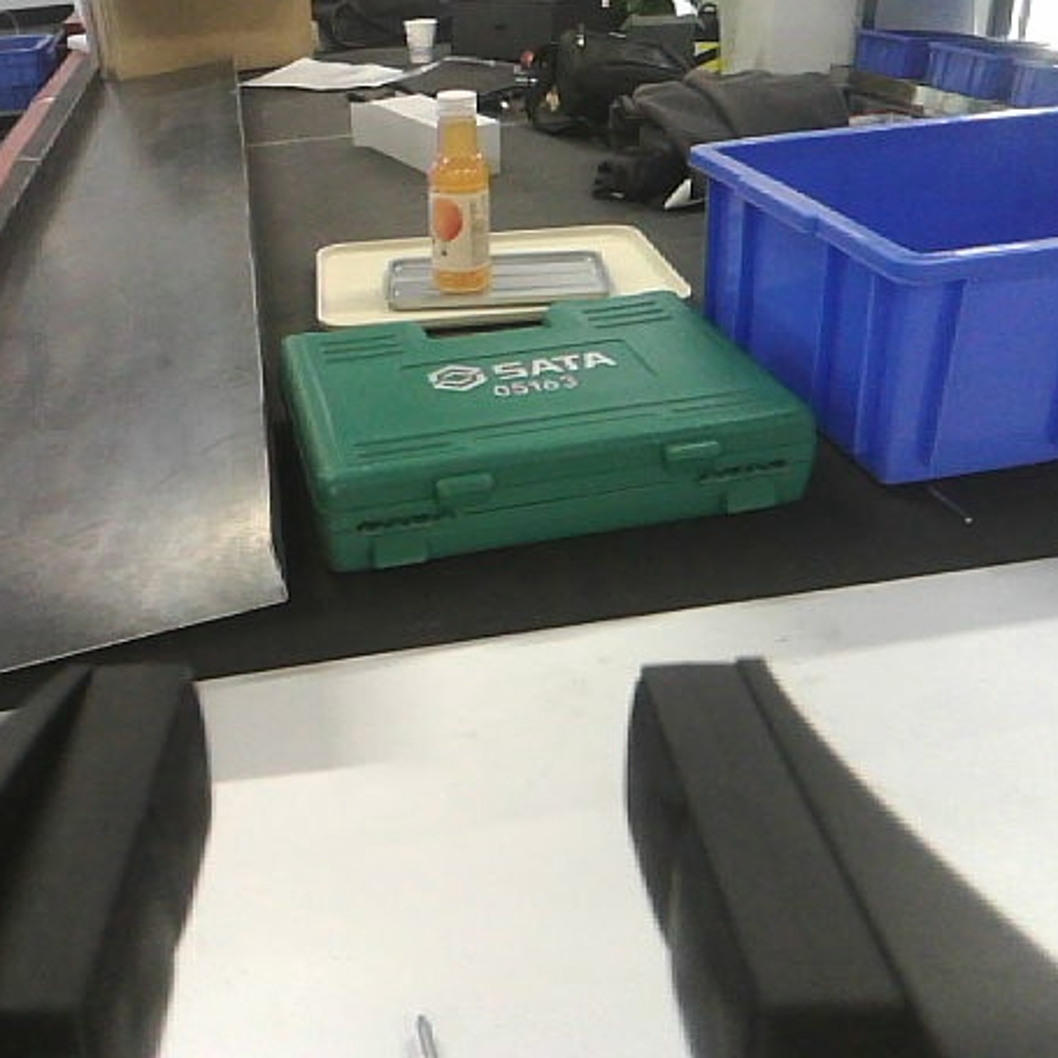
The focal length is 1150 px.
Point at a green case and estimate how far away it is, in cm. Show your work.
Location: (545, 419)
Edges: (303, 458), (776, 383)
Span in the image = √((776 − 303)² + (458 − 383)²) = 479 px
Physical span ≈ 33.0 cm
Distance = focal length × physical span / span in the image = 1150 × 33.0 / 479 = 79.2 cm
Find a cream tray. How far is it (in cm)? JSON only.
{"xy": [638, 268], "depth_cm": 122.4}
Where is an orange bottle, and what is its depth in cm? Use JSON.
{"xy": [456, 163], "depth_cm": 113.5}
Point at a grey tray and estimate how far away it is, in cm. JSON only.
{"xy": [487, 284], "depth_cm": 118.6}
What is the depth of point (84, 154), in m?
1.830
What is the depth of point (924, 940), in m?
0.076
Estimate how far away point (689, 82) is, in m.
1.521
